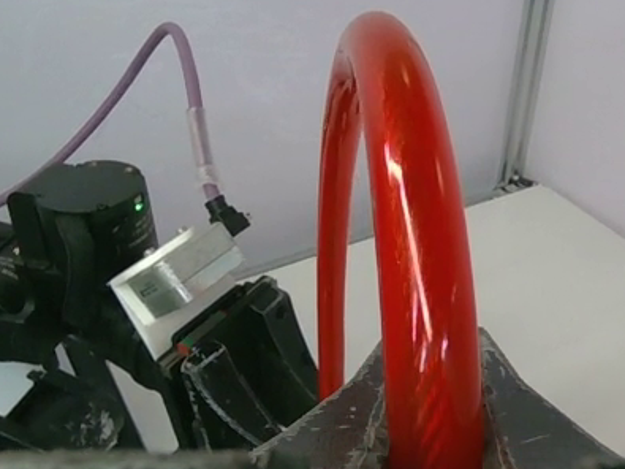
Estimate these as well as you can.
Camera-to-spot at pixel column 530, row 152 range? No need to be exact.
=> Somewhere near 109 cm.
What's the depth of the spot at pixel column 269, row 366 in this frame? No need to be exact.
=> 37 cm or so.
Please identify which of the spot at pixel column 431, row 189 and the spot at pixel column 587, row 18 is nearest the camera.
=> I'd say the spot at pixel column 431, row 189.
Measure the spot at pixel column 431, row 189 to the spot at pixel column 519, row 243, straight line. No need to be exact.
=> About 89 cm apart.
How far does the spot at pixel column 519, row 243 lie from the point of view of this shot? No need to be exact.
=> Estimated at 94 cm.
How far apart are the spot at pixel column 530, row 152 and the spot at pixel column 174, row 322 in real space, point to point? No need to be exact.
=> Around 87 cm, point to point.
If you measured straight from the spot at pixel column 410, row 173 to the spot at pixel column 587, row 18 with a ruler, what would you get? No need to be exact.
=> They're about 95 cm apart.
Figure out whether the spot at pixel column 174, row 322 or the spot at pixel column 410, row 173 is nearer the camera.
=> The spot at pixel column 410, row 173.
